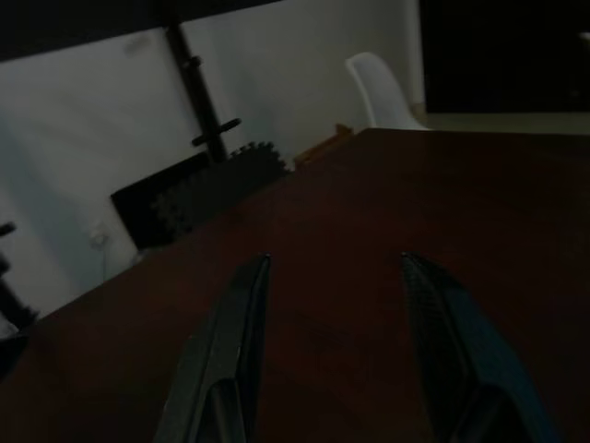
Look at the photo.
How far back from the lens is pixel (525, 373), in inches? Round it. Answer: Looks like 3 in.
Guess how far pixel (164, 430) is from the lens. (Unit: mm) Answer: It's roughly 63 mm from the lens.
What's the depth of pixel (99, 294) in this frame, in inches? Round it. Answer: The camera is 16 in from pixel (99, 294).
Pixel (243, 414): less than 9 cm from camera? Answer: yep
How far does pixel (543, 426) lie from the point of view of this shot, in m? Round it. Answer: Estimated at 0.06 m.
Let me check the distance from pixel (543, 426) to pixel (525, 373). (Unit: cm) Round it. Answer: Somewhere around 1 cm.
